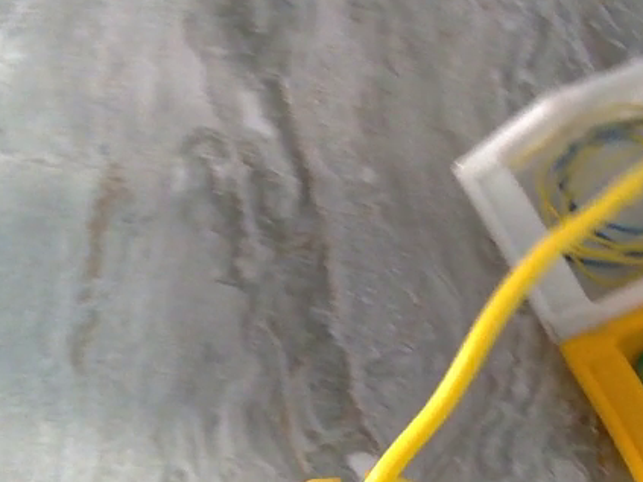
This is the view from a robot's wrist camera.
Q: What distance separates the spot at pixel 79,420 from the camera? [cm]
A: In camera coordinates, the spot at pixel 79,420 has a depth of 30.9 centimetres.
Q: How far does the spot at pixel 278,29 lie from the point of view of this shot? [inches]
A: In this image, the depth of the spot at pixel 278,29 is roughly 16.3 inches.
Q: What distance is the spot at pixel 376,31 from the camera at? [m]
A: The spot at pixel 376,31 appears at a camera distance of 0.424 metres.
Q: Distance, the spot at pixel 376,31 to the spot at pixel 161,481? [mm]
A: Taking depth into account, the spot at pixel 376,31 and the spot at pixel 161,481 are 321 millimetres apart.
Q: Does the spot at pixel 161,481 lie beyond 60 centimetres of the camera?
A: No.
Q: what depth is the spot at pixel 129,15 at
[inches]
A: The spot at pixel 129,15 sits 15.8 inches from the camera.
